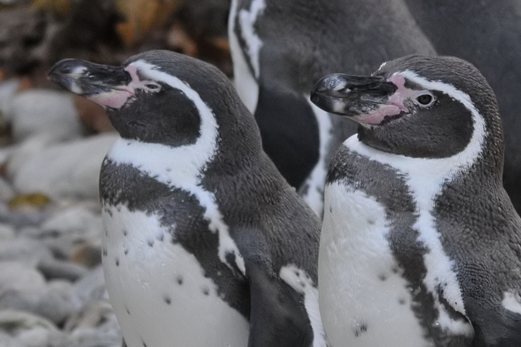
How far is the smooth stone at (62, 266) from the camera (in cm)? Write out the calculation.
Opposite edges: (37, 263), (86, 274)
Actual size ≈ 19.4 cm
Apparent size = √((86 − 37)² + (274 − 263)²) = 50 px
Focal length ≈ 2820 px
Depth = focal length × actual size ÷ apparent size = 2820 × 19.4 ÷ 50 = 1094.2 cm
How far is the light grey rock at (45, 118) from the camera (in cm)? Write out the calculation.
Opposite edges: (8, 115), (78, 115)
Actual size ≈ 35.7 cm
Apparent size = 78 − 8 = 70 px
Depth = focal length × actual size ÷ apparent size = 2820 × 35.7 ÷ 70 = 1438.2 cm
